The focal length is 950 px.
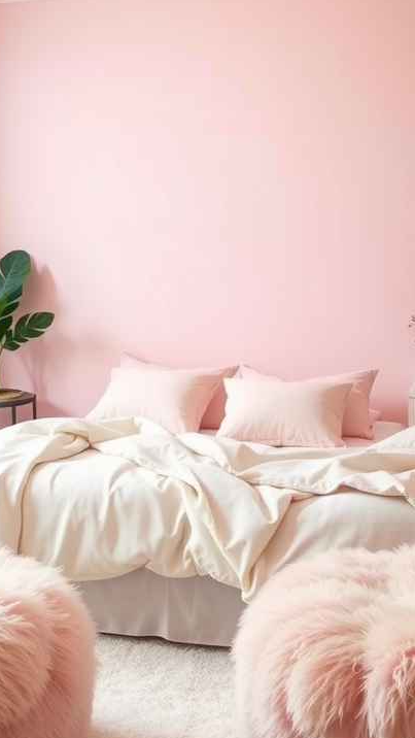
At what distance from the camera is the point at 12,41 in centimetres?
506

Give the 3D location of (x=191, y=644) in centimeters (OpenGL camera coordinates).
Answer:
(-5, -87, -301)

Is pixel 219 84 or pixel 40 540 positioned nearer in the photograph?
pixel 40 540

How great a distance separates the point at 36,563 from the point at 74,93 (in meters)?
3.19

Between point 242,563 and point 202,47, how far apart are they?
295 centimetres

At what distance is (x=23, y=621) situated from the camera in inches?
81.8

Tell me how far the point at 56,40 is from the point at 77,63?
18cm

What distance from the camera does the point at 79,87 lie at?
4.95 metres

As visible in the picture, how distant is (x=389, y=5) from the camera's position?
14.6 feet

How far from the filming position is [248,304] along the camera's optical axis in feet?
15.7

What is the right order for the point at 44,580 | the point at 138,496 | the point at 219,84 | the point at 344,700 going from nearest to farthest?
the point at 344,700
the point at 44,580
the point at 138,496
the point at 219,84

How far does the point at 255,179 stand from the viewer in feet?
15.5

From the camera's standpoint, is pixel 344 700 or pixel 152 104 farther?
pixel 152 104

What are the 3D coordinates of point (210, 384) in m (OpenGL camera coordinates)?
(0.01, -0.08, -4.52)

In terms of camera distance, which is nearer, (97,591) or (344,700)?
(344,700)

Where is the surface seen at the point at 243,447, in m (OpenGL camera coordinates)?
(0.12, -0.26, -3.17)

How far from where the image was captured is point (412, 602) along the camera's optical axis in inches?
82.0

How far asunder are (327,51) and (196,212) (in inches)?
39.5

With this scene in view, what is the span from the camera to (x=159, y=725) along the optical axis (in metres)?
2.46

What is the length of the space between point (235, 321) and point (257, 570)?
7.27 ft

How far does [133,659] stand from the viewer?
9.51 ft

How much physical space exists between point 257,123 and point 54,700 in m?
3.32

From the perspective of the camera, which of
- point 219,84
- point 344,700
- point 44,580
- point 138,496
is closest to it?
point 344,700
